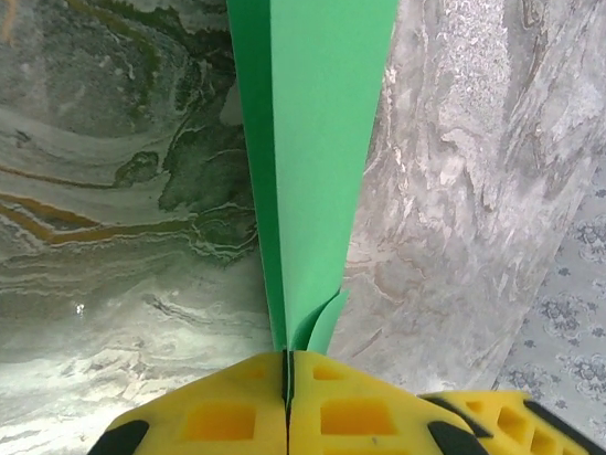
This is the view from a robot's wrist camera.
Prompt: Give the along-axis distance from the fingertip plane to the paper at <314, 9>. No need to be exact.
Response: 4 centimetres.

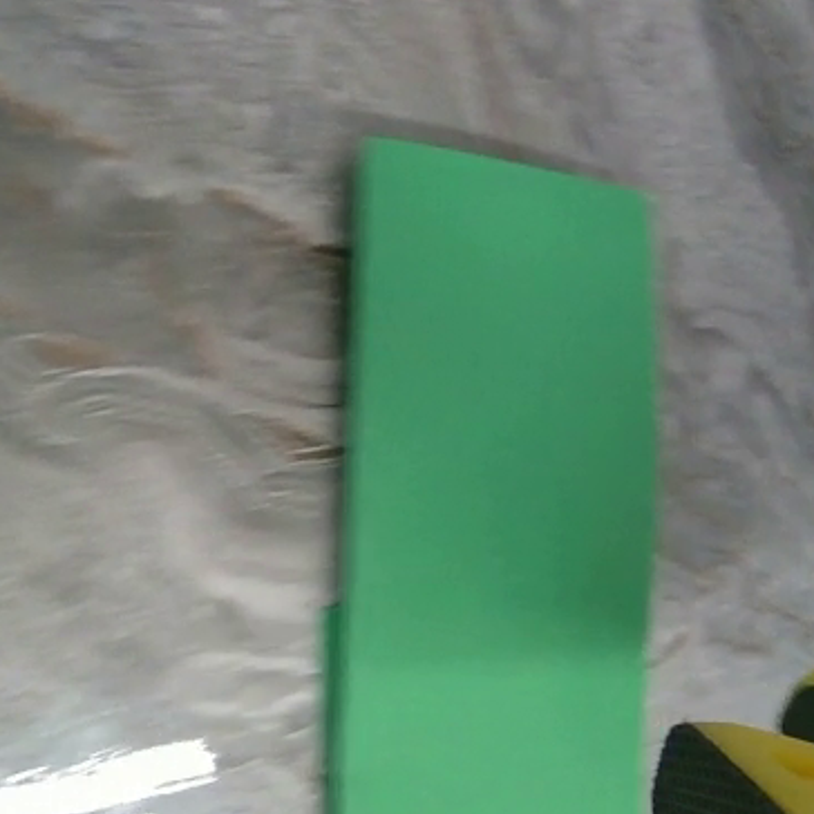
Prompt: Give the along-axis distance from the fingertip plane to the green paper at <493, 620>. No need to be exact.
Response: 11 centimetres.

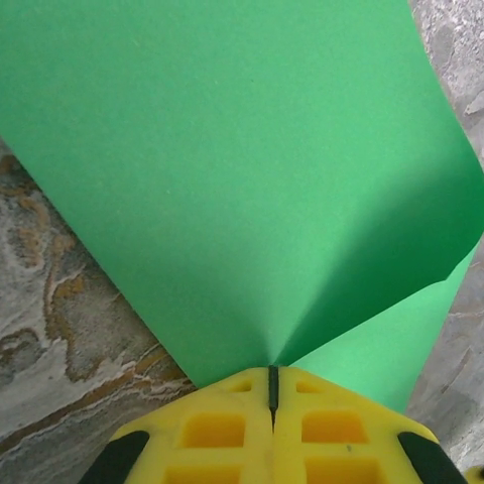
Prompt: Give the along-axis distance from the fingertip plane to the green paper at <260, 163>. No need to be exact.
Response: 2 centimetres.

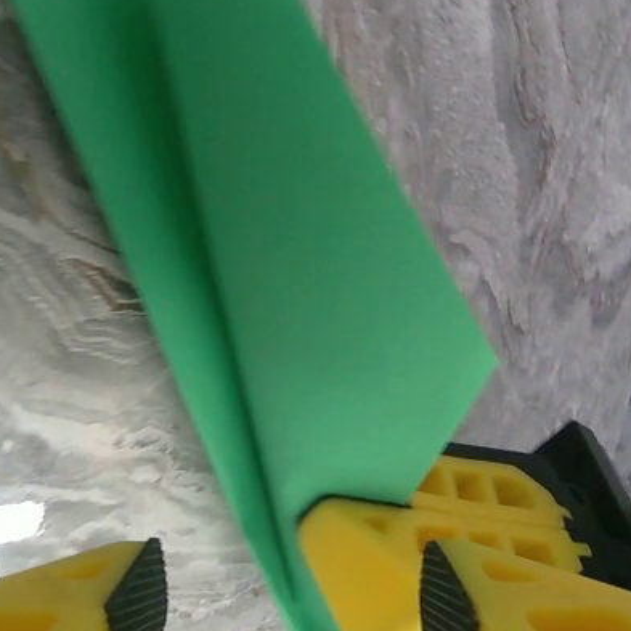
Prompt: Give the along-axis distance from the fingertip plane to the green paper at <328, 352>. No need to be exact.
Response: 4 centimetres.

